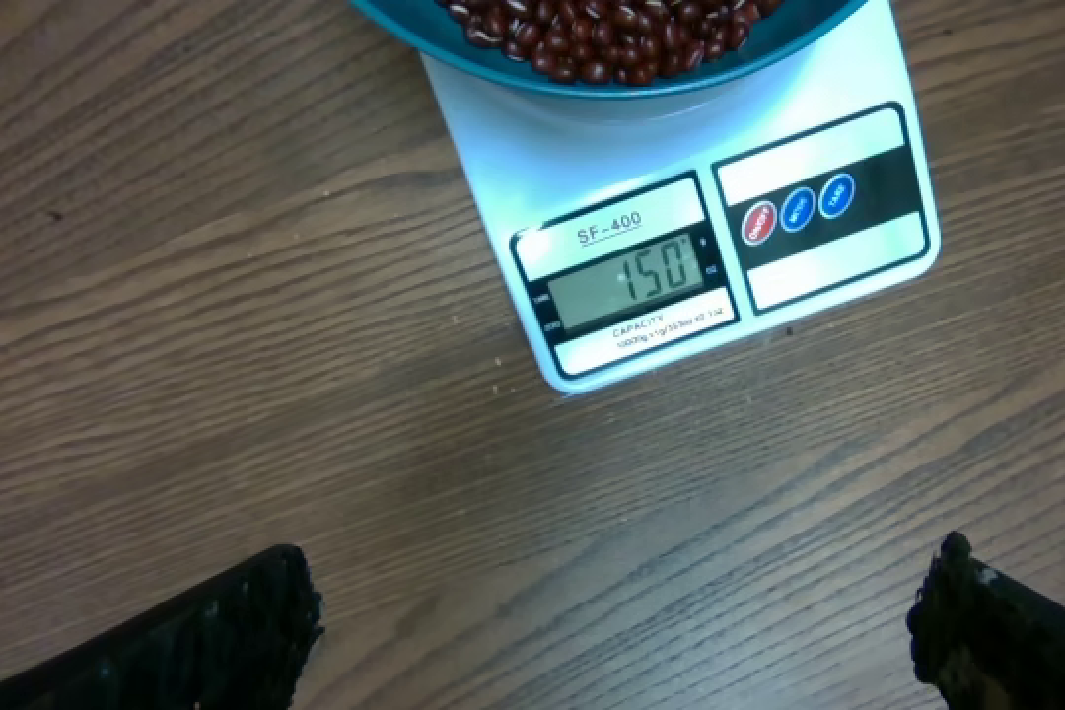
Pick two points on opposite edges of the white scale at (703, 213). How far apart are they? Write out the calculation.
Actual size ≈ 15.2 cm
Opposite edges: (488, 230), (909, 90)
Size in the image = √((909 - 488)² + (230 - 90)²) = 444 px
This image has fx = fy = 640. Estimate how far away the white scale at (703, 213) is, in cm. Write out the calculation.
Depth = focal length × actual size / size in the image = 640 × 15.2 / 444 = 21.9 cm
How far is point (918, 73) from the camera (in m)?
0.237
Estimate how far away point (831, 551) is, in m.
0.265
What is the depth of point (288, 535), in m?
0.255
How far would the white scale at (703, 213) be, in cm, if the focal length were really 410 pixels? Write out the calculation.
Depth = focal length × actual size / size in the image = 410 × 15.2 / 444 = 14.0 cm
